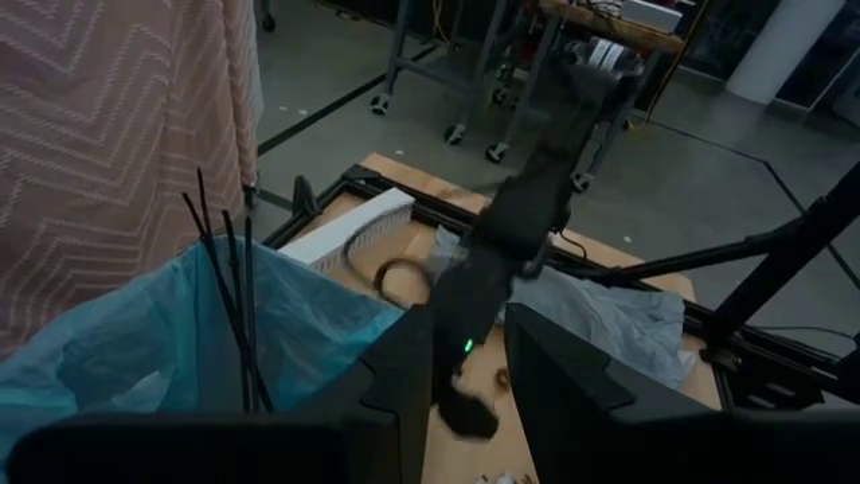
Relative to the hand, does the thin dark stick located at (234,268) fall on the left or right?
Left

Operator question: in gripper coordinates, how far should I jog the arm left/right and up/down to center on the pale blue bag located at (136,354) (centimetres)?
Left: 20.6 cm and down: 10.9 cm

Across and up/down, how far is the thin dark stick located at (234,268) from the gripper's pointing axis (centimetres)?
Left: 17.1 cm and down: 8.1 cm

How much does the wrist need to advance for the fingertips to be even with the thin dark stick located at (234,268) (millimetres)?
Approx. 226 mm

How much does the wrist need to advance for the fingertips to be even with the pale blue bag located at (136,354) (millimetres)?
Approx. 145 mm

